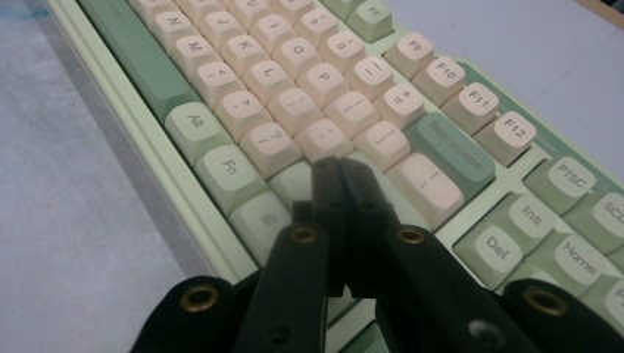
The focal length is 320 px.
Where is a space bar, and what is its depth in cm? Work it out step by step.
Position in the image: (161, 84)
Endpoints: (119, 64), (154, 39)
Size in pixels = √((154 − 119)² + (64 − 39)²) = 43 px
Real size ≈ 1.8 cm
Depth = focal length × real size / size in pixels = 320 × 1.8 / 43 = 13.4 cm
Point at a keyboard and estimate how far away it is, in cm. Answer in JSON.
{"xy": [252, 87], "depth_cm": 13.3}
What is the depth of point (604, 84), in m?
0.230
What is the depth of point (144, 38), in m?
0.135
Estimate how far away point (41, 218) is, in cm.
11.8
